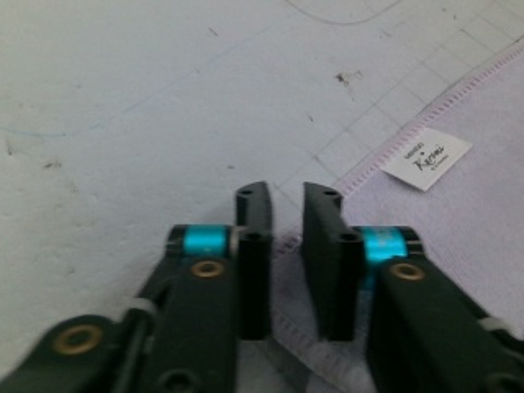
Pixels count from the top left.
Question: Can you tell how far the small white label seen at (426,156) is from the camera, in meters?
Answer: 0.135 meters

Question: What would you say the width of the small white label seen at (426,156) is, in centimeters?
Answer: 1.7 centimeters

